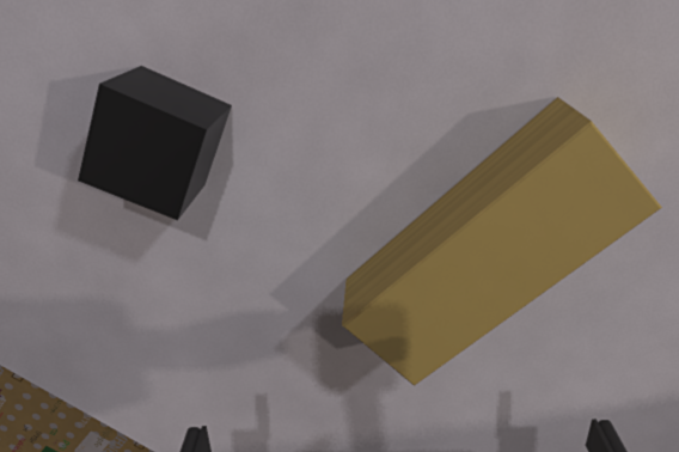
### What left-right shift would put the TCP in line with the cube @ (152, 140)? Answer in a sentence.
It's 7.2 cm to the left.

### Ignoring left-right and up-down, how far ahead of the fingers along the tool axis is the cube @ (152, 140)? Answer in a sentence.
It's 5.9 cm.

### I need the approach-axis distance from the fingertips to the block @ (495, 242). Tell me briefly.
Approximately 5.2 cm.

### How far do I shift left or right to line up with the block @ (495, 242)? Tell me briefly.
Maybe 3.4 cm to the right.

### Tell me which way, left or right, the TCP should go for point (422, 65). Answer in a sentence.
That's right.

